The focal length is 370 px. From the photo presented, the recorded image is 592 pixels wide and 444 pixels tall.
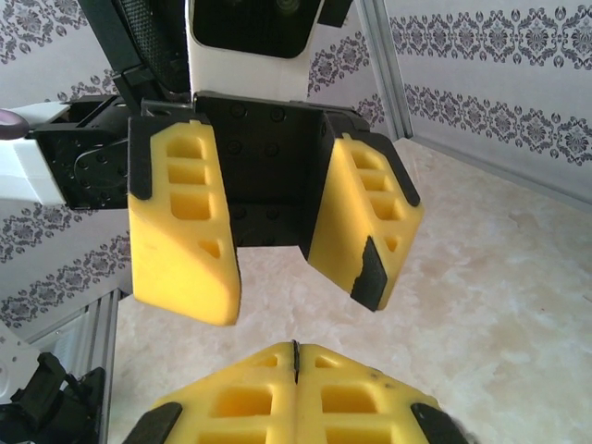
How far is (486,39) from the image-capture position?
52.6cm

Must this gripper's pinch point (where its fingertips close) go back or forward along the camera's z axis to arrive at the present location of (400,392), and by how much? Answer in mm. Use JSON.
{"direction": "back", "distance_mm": 27}

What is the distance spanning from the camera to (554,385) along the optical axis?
1.121 feet

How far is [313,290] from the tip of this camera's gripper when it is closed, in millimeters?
470

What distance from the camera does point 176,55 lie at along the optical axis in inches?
7.24

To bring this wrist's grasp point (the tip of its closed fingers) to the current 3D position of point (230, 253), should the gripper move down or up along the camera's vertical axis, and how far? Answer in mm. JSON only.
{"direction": "up", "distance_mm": 28}

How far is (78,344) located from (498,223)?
0.75 metres

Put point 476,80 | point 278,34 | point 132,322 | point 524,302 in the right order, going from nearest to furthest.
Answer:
1. point 278,34
2. point 524,302
3. point 476,80
4. point 132,322

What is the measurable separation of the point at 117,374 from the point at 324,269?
0.57 m

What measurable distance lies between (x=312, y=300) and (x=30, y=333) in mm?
627

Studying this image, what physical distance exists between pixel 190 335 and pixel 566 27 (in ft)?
2.15

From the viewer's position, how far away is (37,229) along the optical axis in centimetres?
67.1

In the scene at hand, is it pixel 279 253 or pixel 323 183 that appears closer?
pixel 323 183

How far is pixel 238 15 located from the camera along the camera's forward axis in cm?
12.5

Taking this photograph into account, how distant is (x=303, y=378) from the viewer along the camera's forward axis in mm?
72

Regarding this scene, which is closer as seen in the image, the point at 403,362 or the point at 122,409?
the point at 403,362

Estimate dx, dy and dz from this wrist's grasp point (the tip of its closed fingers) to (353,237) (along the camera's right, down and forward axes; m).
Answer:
(0.019, -0.031, 0.029)

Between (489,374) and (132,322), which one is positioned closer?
(489,374)

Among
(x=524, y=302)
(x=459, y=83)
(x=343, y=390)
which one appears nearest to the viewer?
(x=343, y=390)

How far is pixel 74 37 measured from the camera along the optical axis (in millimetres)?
568

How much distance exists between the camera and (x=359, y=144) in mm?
139

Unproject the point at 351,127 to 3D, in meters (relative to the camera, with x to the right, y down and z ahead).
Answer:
(0.023, -0.040, 0.147)

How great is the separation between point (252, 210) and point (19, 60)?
2.029 feet

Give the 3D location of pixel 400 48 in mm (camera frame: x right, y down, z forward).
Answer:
(207, -351, 715)

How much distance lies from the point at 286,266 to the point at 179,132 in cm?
51.8

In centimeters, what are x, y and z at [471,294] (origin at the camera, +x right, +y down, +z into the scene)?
(21.7, 8.5, 44.9)

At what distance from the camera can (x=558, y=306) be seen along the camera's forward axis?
39.6 cm
